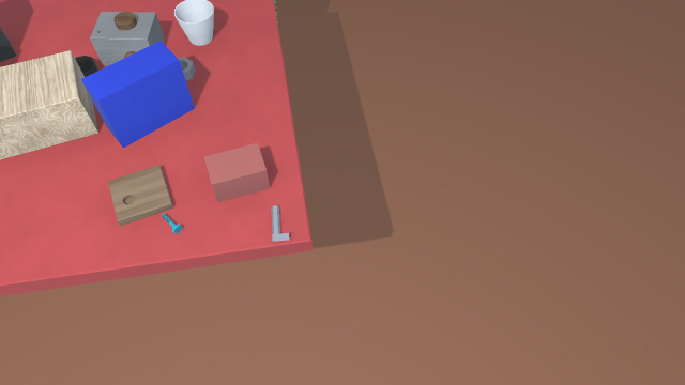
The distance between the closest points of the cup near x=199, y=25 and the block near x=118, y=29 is 28 millimeters.
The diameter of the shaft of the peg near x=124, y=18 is 30 millimeters.
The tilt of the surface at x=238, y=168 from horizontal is 0 degrees.
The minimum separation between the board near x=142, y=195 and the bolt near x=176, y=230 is 8 millimeters.
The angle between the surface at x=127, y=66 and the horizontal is 0 degrees.
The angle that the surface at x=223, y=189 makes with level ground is 90 degrees.
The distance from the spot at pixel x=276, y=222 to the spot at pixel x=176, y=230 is 122 millimeters.
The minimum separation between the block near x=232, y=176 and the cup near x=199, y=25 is 242 millimeters.
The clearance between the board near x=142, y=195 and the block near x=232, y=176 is 54 millimeters.
